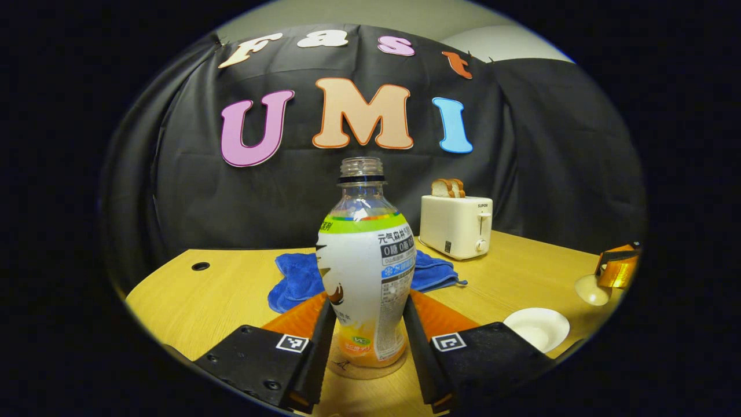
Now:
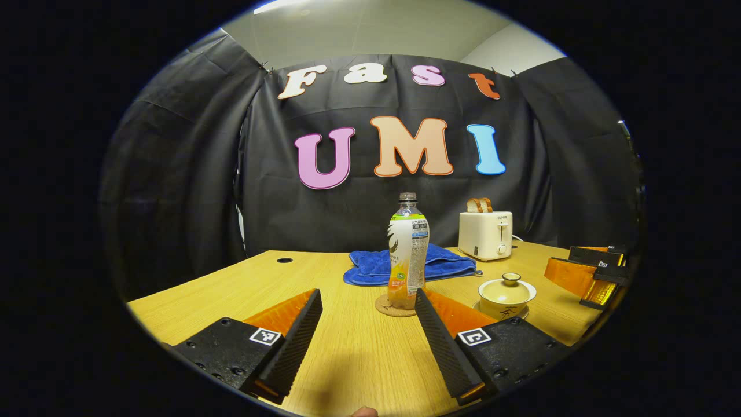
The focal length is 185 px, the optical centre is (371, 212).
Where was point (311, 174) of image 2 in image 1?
[234, 147]
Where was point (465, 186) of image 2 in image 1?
[426, 164]
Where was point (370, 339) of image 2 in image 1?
out of view
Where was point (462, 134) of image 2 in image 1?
[427, 106]
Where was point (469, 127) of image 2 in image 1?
[435, 100]
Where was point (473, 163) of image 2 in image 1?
[437, 138]
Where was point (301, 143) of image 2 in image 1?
[228, 112]
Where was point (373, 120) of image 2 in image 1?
[319, 82]
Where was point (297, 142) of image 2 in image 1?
[224, 112]
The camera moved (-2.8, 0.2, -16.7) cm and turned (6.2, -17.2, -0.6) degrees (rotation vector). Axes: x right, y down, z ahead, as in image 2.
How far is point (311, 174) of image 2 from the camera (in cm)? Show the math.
In image 1: (234, 147)
Lens distortion: too large to triangulate
Depth ≈ 73.6 cm
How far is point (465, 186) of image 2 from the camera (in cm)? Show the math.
In image 1: (426, 164)
Lens distortion: too large to triangulate
Depth ≈ 71.9 cm
